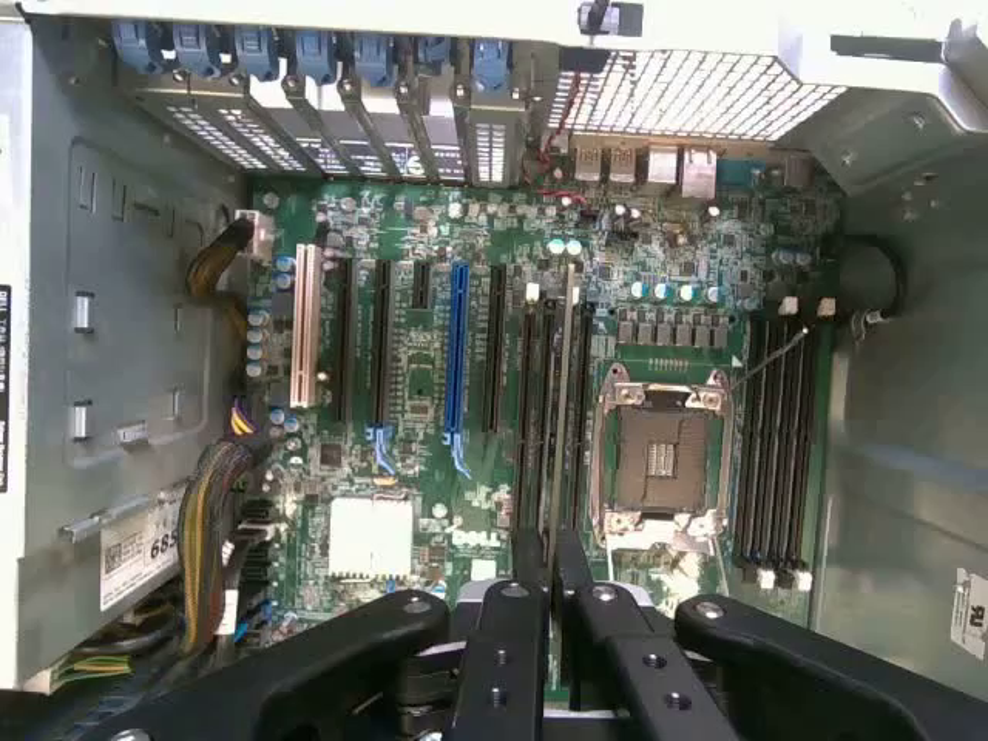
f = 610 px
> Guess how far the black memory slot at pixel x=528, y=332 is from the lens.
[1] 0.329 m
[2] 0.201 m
[1]
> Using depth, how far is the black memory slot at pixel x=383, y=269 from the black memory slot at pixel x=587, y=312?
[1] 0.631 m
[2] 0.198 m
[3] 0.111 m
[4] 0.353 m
[3]
